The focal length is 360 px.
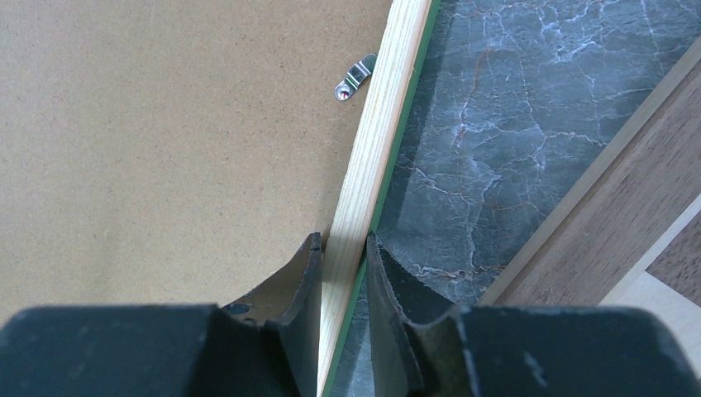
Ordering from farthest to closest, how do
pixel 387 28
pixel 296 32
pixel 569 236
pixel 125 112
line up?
pixel 125 112
pixel 296 32
pixel 387 28
pixel 569 236

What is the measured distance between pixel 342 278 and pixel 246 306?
0.232ft

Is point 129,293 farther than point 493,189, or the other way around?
point 129,293

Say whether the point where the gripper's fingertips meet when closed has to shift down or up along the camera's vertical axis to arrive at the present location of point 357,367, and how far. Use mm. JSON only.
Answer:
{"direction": "down", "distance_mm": 59}

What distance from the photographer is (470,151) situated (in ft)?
0.49

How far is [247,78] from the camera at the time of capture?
0.548 ft

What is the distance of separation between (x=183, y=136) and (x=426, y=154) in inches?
4.64

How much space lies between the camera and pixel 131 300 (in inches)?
7.33

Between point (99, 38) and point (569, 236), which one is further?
point (99, 38)

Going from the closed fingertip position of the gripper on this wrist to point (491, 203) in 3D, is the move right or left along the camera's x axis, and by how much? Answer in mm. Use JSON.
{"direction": "right", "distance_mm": 60}

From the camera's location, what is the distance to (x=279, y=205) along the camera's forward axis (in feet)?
0.54

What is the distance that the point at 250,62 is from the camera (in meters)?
0.17

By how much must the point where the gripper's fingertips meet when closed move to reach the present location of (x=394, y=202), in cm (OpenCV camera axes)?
(2.1, -1.6, 0.7)

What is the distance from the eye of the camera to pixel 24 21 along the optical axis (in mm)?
205

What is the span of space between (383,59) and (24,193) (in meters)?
0.23

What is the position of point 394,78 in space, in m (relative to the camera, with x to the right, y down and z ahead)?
(0.018, -0.047, 0.137)

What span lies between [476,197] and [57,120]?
23.2 centimetres

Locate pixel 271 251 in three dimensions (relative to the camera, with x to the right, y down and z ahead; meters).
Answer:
(-0.036, 0.024, 0.166)

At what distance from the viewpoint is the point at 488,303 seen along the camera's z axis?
0.13 metres

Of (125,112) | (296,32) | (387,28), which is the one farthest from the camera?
(125,112)

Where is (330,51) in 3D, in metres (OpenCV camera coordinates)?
(-0.008, -0.065, 0.157)

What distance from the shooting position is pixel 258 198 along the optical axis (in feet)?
0.55

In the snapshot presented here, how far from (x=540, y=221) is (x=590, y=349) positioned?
0.403 feet

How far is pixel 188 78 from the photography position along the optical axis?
175 millimetres

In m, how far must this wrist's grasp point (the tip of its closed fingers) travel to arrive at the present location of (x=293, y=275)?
0.06

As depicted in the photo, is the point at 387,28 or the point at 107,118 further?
the point at 107,118

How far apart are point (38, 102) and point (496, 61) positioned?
0.824 ft
